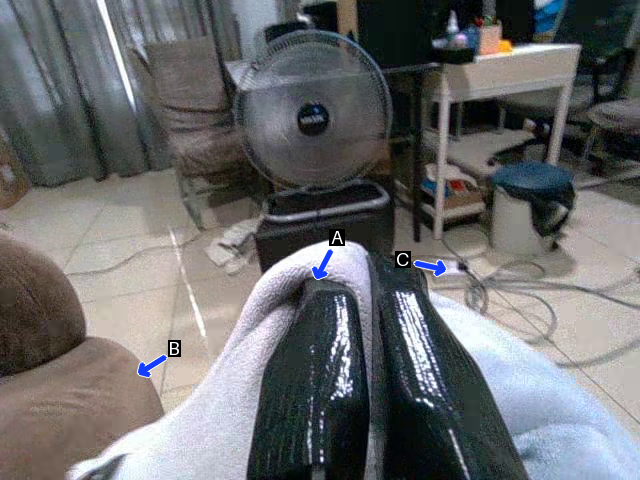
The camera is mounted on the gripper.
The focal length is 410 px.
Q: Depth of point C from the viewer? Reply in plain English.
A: The z-distance from the camera to point C is 140.5 centimeters.
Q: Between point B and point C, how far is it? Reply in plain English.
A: distance from point C to point B is roughly 100.9 centimeters
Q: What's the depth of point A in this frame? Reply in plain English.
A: Seen from the camera, point A lies at a depth of 8.6 centimeters.
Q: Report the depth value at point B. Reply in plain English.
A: As far as I can tell, point B is 73.6 centimeters from the camera.
